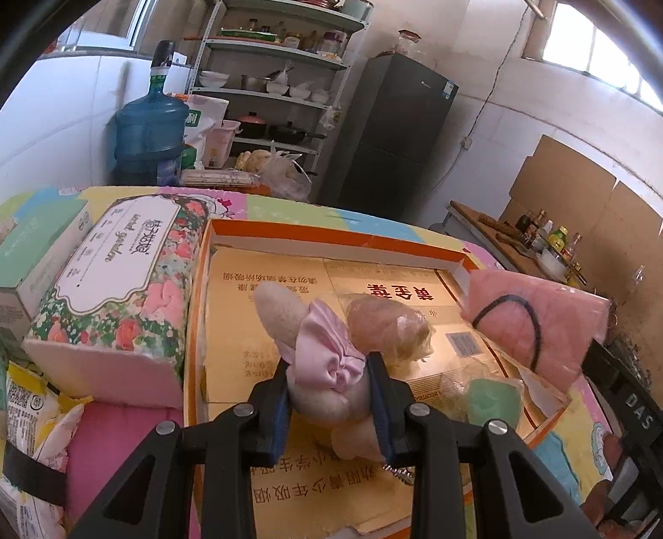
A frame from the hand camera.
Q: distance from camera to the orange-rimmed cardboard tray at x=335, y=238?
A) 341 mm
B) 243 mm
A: B)
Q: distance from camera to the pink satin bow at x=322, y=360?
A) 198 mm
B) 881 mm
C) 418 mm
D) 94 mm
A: D)
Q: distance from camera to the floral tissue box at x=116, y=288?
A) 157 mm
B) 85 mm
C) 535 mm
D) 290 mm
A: B)
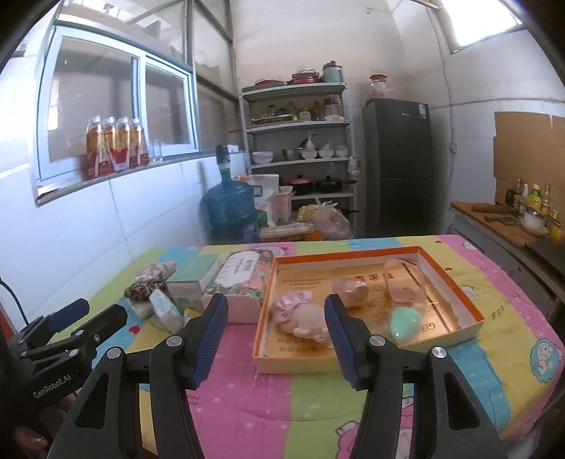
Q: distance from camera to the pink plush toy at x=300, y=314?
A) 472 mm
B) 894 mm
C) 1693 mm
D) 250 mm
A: D)
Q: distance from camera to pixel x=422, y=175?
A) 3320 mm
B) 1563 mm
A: B)
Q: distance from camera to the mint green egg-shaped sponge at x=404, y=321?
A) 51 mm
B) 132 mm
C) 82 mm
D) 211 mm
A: D)
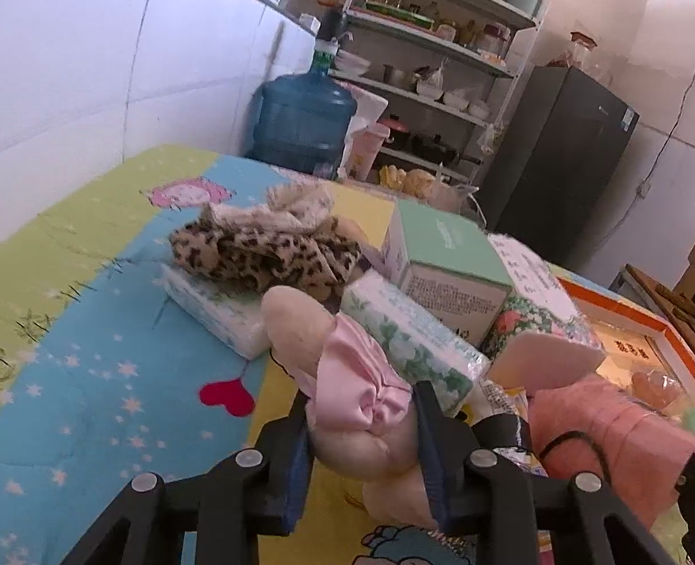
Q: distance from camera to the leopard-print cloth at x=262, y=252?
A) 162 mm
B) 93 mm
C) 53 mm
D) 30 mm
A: A)
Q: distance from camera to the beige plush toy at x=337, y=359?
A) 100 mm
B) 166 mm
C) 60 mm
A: A)
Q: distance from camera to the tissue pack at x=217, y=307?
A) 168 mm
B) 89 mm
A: A)
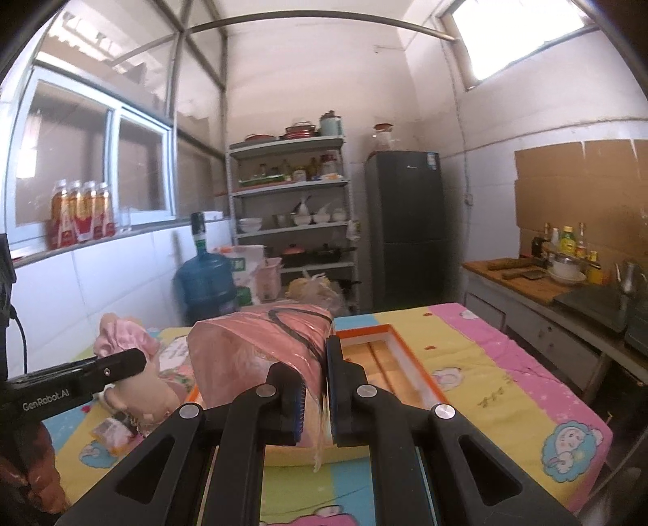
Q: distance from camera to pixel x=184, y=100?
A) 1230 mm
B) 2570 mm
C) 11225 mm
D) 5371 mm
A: A)
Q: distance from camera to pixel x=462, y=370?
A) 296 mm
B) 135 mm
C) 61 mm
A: A)
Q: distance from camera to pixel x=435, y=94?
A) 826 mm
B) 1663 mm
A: B)
